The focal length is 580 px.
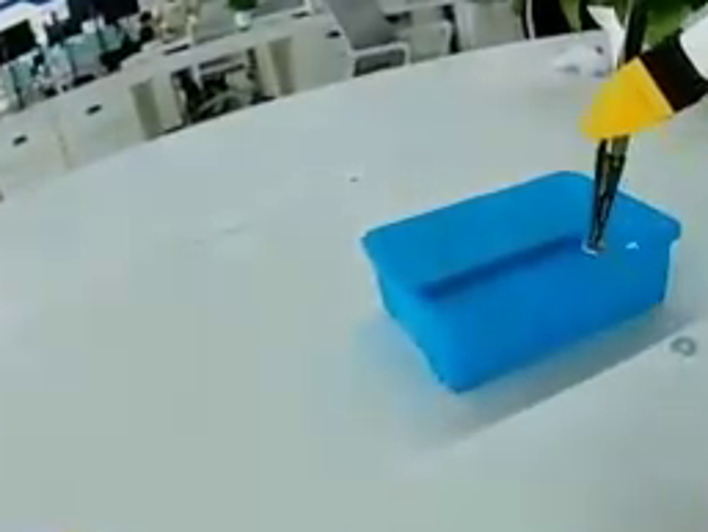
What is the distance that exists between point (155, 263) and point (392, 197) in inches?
9.53

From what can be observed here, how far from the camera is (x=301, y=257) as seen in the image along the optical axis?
1.612ft

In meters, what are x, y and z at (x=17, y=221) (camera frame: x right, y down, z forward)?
(-0.538, -0.069, 0.814)

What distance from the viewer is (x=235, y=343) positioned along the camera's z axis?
0.400 meters

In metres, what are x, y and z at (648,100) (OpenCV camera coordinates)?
(0.115, -0.066, 0.202)

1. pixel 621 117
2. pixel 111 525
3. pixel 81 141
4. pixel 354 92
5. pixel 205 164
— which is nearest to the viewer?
pixel 621 117

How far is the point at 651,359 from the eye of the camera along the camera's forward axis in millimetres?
290

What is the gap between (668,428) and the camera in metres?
0.247

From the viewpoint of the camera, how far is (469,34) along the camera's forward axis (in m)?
3.133

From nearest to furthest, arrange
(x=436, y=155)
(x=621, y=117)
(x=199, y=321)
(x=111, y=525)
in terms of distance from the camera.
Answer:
(x=621, y=117) < (x=111, y=525) < (x=199, y=321) < (x=436, y=155)

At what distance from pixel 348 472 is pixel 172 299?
261 millimetres

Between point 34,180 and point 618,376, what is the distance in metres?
2.633

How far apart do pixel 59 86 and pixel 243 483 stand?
16.791ft

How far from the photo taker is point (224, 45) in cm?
269.1

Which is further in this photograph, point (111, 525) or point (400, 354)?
point (400, 354)

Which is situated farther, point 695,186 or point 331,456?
point 695,186

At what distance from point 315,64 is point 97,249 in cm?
229.8

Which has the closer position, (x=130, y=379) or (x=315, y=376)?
(x=315, y=376)

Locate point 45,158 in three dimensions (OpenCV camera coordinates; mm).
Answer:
(-1394, -472, 2315)

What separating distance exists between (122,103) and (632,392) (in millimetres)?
2512

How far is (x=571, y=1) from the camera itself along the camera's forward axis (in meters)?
0.699

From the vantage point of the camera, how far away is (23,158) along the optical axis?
7.481ft

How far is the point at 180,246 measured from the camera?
572 mm
